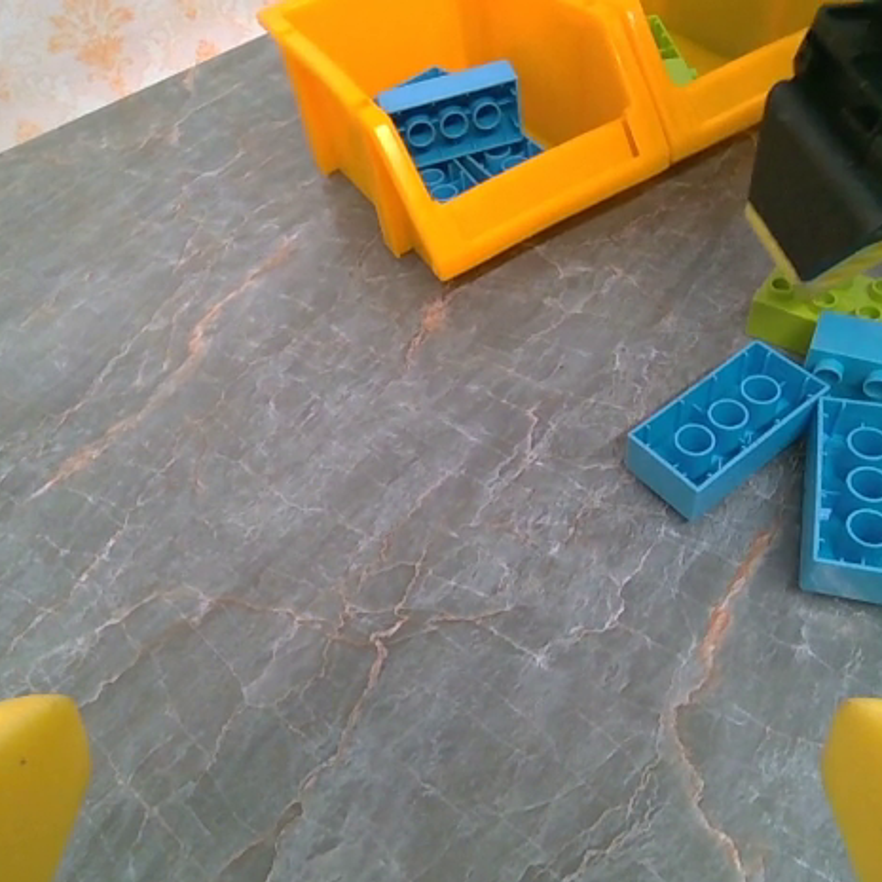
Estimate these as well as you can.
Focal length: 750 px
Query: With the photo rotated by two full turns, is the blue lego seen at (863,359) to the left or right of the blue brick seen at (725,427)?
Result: Right
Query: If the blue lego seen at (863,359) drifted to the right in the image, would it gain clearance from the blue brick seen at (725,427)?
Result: Yes
